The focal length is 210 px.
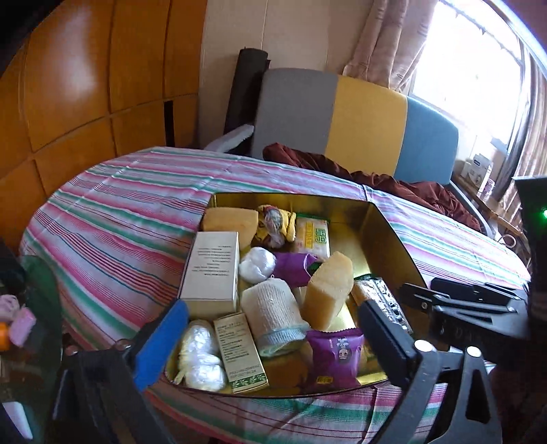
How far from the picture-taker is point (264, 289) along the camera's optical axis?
19.6cm

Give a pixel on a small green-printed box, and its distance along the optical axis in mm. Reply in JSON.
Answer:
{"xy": [239, 352], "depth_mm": 159}

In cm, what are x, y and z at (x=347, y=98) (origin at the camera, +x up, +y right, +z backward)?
(68.7, 37.0, -80.9)

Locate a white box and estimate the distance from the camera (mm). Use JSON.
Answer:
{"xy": [212, 270], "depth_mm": 199}

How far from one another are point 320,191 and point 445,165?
0.966 metres

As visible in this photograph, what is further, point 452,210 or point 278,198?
point 452,210

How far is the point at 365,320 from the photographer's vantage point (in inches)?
3.75

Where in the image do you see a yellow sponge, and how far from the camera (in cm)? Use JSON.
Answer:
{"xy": [328, 290], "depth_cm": 18.3}

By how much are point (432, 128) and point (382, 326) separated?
3.978 feet

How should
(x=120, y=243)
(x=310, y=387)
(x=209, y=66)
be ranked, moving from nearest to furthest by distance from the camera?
(x=310, y=387)
(x=120, y=243)
(x=209, y=66)

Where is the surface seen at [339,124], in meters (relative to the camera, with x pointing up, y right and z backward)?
(0.558, 0.327, -0.876)

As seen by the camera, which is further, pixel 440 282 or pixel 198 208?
pixel 198 208

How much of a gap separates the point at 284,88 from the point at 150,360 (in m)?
1.139

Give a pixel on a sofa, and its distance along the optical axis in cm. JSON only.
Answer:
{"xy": [341, 123], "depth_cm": 87.1}

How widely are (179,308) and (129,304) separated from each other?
0.169 metres

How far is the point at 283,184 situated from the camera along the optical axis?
460 mm

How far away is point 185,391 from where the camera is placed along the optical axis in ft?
0.500

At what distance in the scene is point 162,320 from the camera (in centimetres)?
8.7

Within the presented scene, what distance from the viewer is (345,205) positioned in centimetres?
34.3

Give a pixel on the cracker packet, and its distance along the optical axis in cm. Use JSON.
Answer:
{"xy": [382, 297], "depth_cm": 22.3}

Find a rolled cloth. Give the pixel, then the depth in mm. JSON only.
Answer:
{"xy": [273, 314], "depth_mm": 175}

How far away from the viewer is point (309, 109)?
87.8 centimetres

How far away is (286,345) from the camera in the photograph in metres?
0.168
